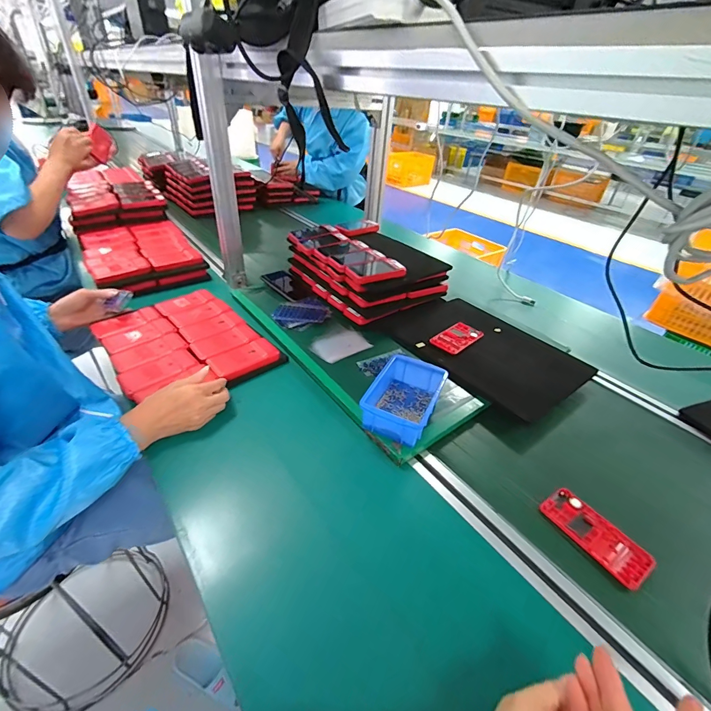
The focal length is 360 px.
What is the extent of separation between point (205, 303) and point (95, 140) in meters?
0.816

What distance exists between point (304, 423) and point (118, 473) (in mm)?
263

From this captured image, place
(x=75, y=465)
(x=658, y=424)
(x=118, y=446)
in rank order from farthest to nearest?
(x=658, y=424)
(x=118, y=446)
(x=75, y=465)

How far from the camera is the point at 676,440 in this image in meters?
0.631

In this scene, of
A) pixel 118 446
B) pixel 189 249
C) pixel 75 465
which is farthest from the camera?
pixel 189 249

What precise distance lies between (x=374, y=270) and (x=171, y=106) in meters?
2.241

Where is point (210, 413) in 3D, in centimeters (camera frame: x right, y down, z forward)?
(-22.6, 9.1, 56.1)

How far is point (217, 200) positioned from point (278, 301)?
266 millimetres

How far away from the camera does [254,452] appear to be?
22.81 inches

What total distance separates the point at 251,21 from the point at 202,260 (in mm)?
563

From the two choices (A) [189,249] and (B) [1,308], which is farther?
(A) [189,249]

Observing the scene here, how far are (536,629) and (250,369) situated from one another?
0.535 meters

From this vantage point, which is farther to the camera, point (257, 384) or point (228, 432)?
point (257, 384)

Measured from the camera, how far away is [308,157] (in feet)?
5.747

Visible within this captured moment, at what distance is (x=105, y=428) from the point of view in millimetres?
468

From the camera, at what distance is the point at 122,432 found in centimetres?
47.5

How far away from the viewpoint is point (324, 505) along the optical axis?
56.1cm

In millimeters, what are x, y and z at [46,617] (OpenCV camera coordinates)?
(-824, 699, 958)

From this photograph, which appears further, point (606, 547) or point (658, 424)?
point (658, 424)

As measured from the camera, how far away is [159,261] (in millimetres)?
930

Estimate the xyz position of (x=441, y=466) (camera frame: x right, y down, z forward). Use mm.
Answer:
(129, 165, 536)

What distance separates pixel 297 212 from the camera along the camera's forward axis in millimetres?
1686

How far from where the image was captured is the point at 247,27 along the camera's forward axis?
0.504m
